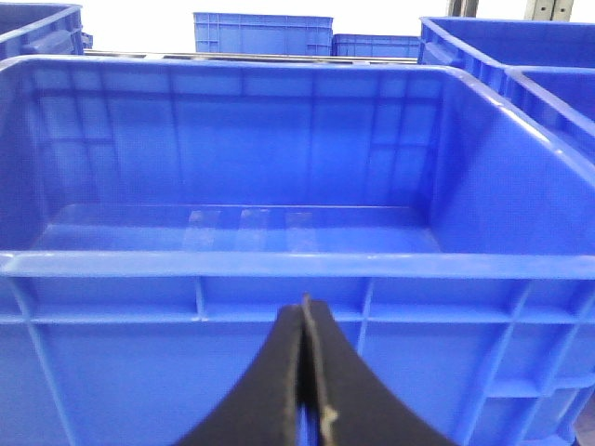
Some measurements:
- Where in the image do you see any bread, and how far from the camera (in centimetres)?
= Not in view
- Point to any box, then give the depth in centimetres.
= <232, 264>, 17.5 cm
